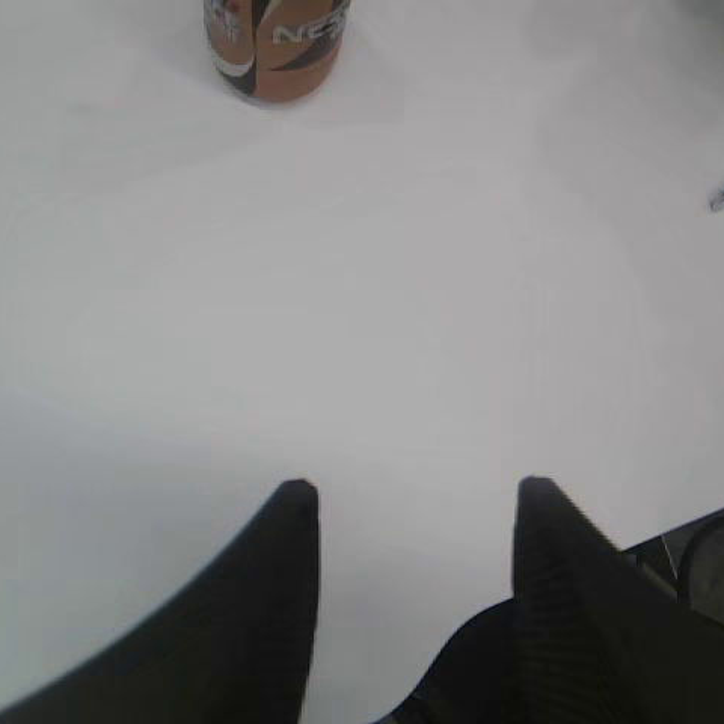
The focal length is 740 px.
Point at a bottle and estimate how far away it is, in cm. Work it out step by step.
Position in the image: (275, 49)
Edges: (213, 50), (338, 50)
Span in the image = 338 - 213 = 125 px
Actual span ≈ 5.1 cm
Depth = focal length × actual span / span in the image = 740 × 5.1 / 125 = 30.2 cm
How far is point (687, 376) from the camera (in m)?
0.364
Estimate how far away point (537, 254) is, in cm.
35.5
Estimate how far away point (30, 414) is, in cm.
29.6
